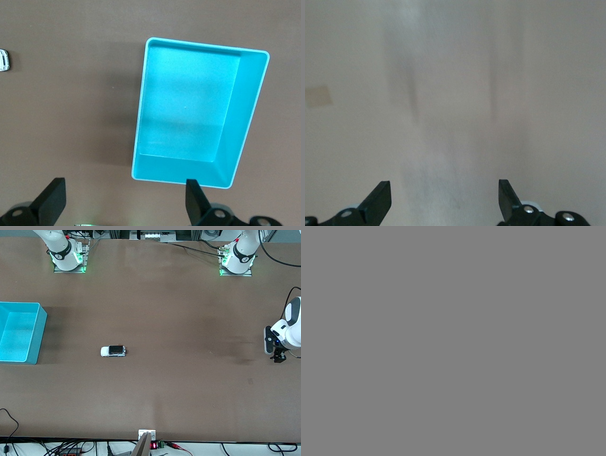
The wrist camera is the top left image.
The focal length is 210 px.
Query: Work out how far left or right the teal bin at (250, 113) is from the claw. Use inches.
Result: right 9.6
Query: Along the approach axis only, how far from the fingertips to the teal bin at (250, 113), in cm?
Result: 26.8
